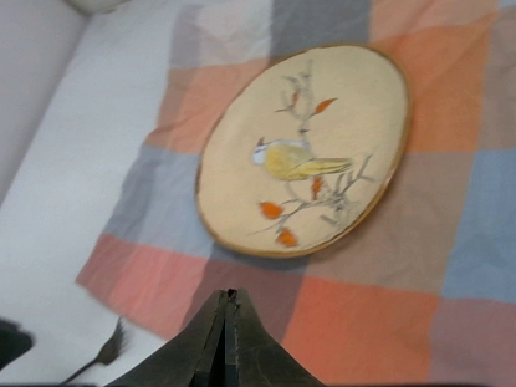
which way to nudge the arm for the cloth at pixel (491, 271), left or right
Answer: right
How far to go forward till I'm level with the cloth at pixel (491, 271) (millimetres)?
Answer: 84
